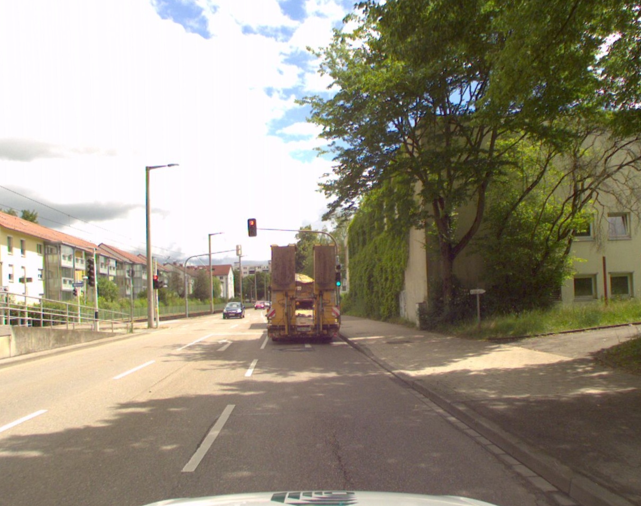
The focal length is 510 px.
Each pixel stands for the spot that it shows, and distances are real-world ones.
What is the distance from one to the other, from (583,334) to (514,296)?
20.2ft

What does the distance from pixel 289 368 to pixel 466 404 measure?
18.0 feet

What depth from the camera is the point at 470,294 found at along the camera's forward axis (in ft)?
63.7

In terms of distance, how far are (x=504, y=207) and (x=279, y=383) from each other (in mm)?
12850

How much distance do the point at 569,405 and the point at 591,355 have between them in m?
4.43

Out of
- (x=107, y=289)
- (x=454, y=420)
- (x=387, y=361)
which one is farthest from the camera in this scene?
(x=107, y=289)

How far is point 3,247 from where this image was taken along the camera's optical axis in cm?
4654

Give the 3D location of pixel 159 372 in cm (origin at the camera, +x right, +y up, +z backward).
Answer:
(-362, -266, -1119)

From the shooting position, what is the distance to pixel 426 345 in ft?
48.4

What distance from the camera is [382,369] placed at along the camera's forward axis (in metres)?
11.1

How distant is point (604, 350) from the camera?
992cm

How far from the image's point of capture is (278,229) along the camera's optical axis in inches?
1192

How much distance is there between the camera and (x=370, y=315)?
33852 mm

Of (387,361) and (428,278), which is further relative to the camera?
(428,278)

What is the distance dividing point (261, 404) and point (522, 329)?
9797 millimetres

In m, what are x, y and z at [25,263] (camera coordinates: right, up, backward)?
(-29.64, -1.12, -50.61)

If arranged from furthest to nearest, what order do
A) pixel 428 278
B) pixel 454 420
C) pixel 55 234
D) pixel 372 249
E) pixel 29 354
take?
pixel 55 234
pixel 372 249
pixel 428 278
pixel 29 354
pixel 454 420

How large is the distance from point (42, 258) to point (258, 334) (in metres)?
41.2

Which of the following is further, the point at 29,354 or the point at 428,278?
the point at 428,278

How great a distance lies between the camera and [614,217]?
71.5ft

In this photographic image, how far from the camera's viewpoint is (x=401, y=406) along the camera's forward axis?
7196 millimetres

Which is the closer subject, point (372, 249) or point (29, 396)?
point (29, 396)

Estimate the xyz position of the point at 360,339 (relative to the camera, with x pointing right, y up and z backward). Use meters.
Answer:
(1.39, -3.04, -17.89)
